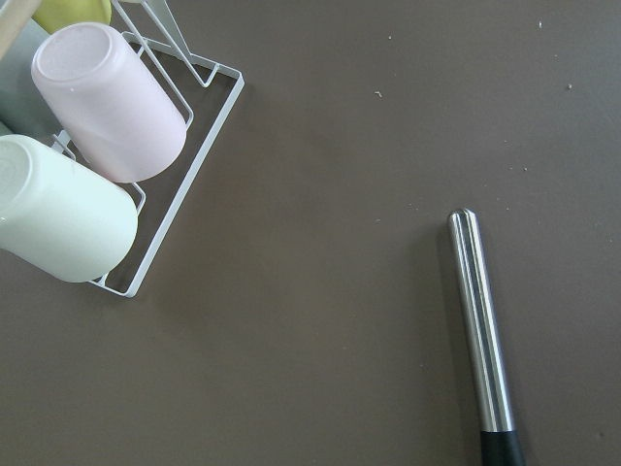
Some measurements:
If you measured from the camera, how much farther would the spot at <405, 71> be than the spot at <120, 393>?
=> 0.067 meters
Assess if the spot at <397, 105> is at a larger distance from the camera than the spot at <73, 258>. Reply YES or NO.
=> YES
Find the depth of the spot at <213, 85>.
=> 0.433 meters
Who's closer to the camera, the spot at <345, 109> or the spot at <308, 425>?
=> The spot at <308, 425>
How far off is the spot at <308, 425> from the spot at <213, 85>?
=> 0.316 meters
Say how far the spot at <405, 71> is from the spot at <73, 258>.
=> 0.329 meters
